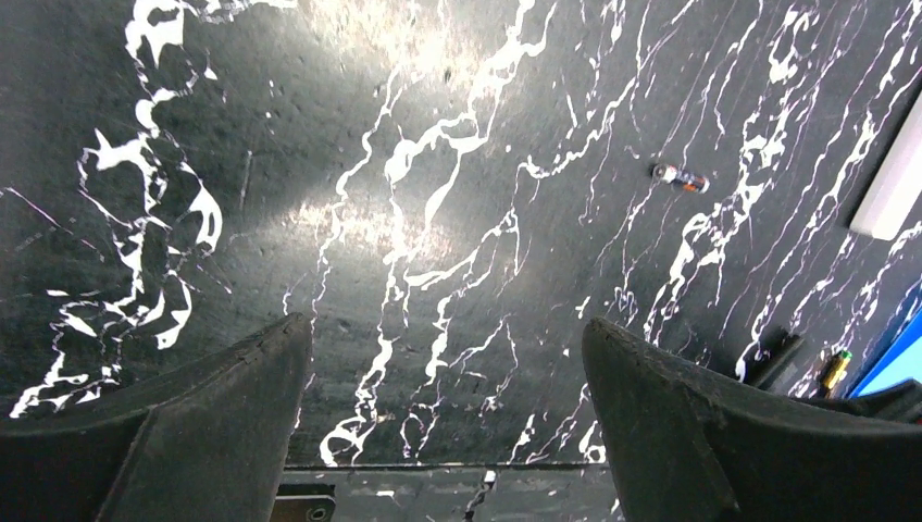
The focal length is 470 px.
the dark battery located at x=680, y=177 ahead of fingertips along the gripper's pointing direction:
14.3 centimeters
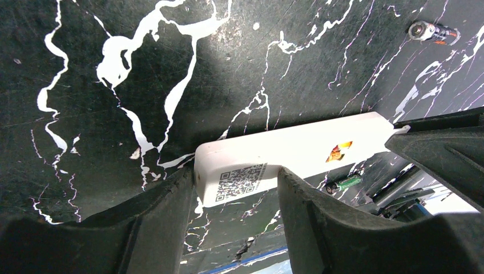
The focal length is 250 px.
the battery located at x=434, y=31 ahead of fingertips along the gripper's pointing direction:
5.7 centimeters
